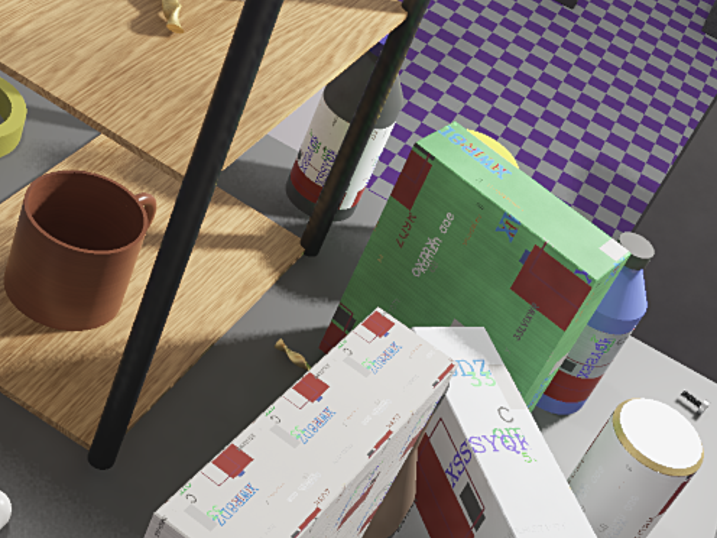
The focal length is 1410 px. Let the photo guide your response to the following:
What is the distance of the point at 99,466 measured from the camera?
3.188ft

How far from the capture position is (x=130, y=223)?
1072 millimetres

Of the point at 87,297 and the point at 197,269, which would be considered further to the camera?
the point at 197,269

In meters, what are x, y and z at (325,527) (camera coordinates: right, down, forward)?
(-0.015, 0.119, 0.648)

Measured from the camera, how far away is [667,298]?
2.40m

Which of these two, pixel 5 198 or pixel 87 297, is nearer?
pixel 87 297

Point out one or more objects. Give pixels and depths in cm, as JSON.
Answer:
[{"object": "mug", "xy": [67, 272], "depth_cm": 101.2}, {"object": "box", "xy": [482, 259], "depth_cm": 101.0}]

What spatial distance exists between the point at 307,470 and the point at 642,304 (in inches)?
22.18

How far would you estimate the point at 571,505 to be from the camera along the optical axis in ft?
2.85

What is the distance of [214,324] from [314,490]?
1.658 ft

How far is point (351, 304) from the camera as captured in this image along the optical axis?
1.10 meters

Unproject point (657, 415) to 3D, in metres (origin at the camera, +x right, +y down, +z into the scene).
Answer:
(0.222, 0.109, 1.048)

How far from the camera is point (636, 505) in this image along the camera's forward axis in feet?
3.39

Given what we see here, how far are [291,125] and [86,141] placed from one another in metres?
1.49

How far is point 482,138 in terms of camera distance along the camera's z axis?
1.22 meters

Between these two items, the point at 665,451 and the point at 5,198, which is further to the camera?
the point at 5,198

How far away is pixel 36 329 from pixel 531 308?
0.36 metres

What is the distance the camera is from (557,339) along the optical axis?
3.269 ft
